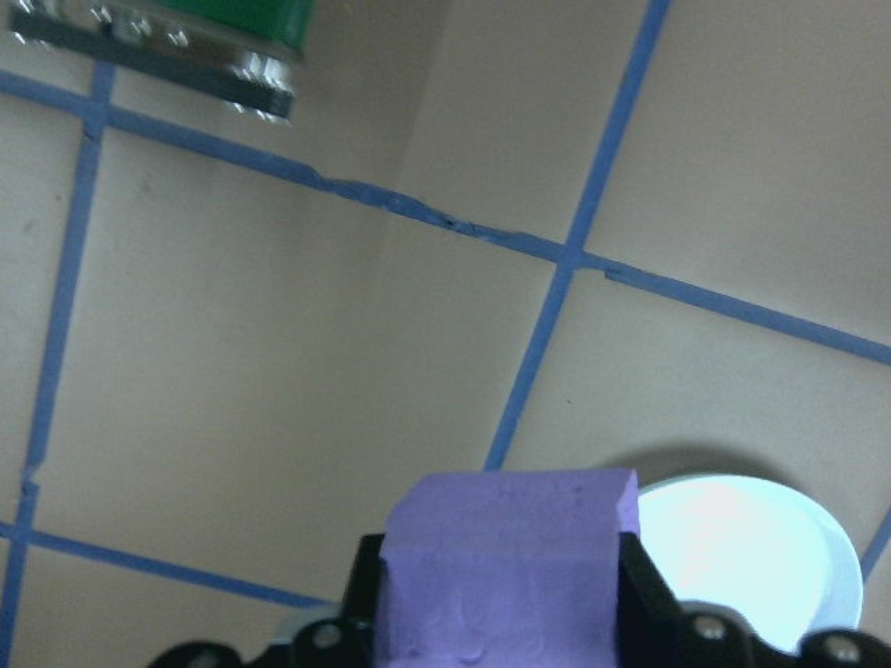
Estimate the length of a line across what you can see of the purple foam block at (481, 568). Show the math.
True size ≈ 4.9 cm
Opposite edges: (386, 568), (617, 568)
Apparent size = 617 - 386 = 231 px
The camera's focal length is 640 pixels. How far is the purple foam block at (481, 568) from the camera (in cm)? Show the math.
Depth = focal length · true size / apparent size = 640 · 4.9 / 231 = 13.6 cm
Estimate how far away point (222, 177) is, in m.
0.319
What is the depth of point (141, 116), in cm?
31.0
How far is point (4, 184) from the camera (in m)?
0.316
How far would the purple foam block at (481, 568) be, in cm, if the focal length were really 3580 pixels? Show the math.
Depth = focal length · true size / apparent size = 3580 · 4.9 / 231 = 75.9 cm
